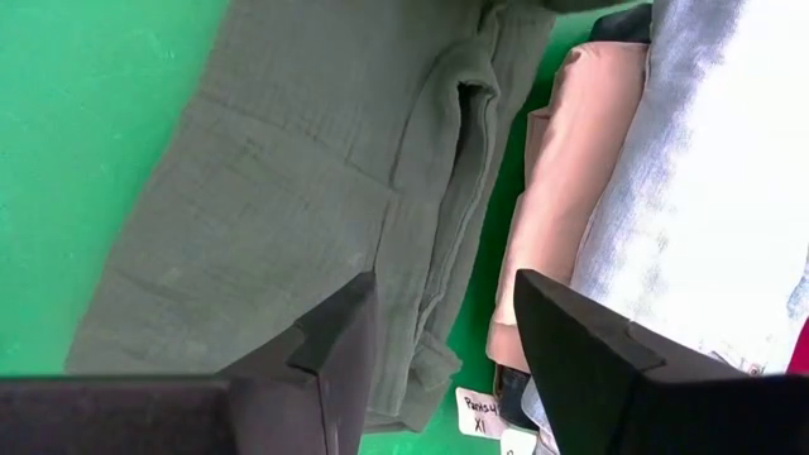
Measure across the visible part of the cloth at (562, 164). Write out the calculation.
Physical size: about 24.1 cm
Edges: (491, 358), (608, 43)
Size in the image = sqrt((608 - 491)^2 + (358 - 43)^2) = 336 px
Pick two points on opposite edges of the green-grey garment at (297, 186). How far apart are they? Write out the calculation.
Physical size: about 19.8 cm
Edges: (167, 151), (478, 236)
Size in the image = sqrt((478 - 167)^2 + (236 - 151)^2) = 322 px
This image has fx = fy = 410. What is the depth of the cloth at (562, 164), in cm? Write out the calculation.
Depth = focal length * physical size / size in the image = 410 * 24.1 / 336 = 29.4 cm
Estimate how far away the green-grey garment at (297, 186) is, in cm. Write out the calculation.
Depth = focal length * physical size / size in the image = 410 * 19.8 / 322 = 25.2 cm
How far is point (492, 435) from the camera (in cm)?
31.8
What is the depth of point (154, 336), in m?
0.224
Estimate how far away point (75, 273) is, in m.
0.205
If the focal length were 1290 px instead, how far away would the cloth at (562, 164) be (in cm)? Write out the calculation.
Depth = focal length * physical size / size in the image = 1290 * 24.1 / 336 = 92.5 cm
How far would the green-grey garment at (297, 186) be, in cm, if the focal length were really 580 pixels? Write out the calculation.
Depth = focal length * physical size / size in the image = 580 * 19.8 / 322 = 35.7 cm
